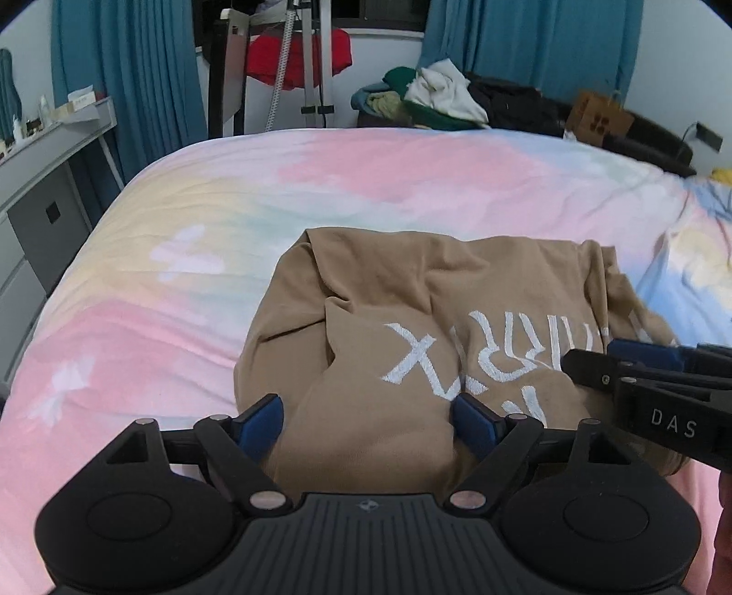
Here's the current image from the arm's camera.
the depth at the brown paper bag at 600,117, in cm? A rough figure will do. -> The brown paper bag at 600,117 lies at roughly 121 centimeters from the camera.
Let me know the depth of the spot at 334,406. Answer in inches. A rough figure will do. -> The range from the camera to the spot at 334,406 is 5 inches.
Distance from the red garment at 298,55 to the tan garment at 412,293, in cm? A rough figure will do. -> The estimated distance from the red garment at 298,55 to the tan garment at 412,293 is 121 centimeters.
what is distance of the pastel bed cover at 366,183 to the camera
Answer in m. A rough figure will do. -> The pastel bed cover at 366,183 lies at roughly 0.39 meters from the camera.
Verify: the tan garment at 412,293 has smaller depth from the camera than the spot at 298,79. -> yes
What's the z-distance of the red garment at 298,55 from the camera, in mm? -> The z-distance from the camera to the red garment at 298,55 is 938 millimeters.
